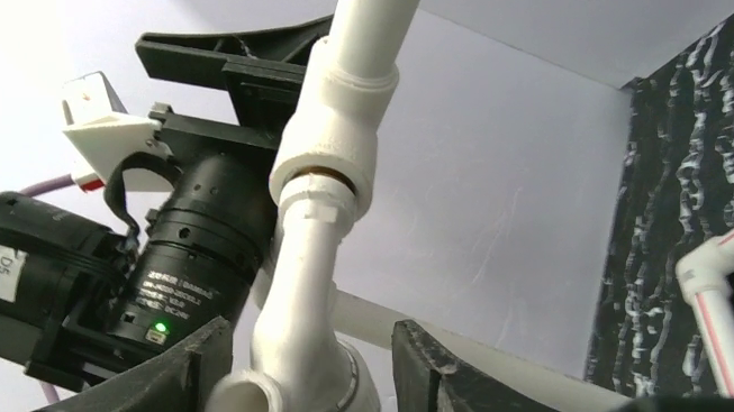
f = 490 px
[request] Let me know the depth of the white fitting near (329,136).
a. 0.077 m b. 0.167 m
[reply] b. 0.167 m
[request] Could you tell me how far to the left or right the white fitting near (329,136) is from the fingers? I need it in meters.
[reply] right: 0.007 m
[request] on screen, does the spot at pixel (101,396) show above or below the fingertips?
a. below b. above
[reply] a. below
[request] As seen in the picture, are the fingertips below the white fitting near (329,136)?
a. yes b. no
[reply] a. yes
